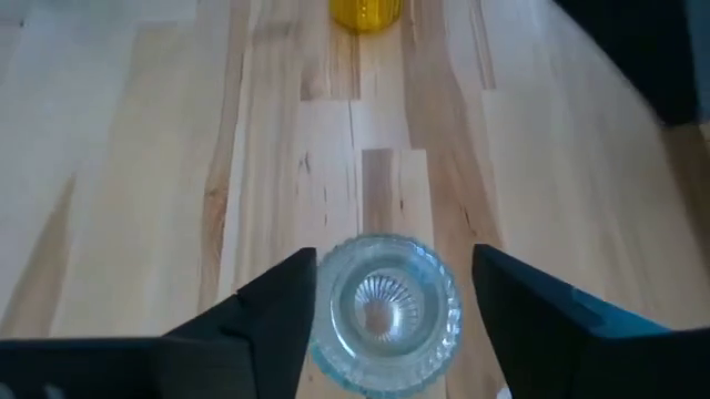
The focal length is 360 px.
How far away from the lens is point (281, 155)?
24.5 cm

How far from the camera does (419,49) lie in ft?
0.906

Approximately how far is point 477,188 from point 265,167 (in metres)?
0.142

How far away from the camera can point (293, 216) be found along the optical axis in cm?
23.1

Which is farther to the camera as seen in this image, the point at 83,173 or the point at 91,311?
the point at 83,173

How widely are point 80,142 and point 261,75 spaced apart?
133 mm

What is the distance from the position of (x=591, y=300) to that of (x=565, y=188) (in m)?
0.194

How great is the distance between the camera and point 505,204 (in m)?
0.234

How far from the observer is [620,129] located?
0.254 meters

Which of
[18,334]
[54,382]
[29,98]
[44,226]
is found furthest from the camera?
[29,98]

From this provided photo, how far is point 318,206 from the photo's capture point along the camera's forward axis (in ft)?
0.764

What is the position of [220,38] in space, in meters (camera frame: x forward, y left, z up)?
(0.279, 0.110, 0.126)

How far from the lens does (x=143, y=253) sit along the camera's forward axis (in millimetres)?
222

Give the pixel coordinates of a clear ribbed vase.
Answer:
(384, 316)

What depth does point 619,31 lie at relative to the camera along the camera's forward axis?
124 millimetres

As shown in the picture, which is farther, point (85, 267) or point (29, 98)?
point (29, 98)

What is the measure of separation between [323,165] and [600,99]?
0.208 metres

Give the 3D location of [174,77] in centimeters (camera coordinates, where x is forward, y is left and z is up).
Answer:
(26.6, 13.9, 9.1)
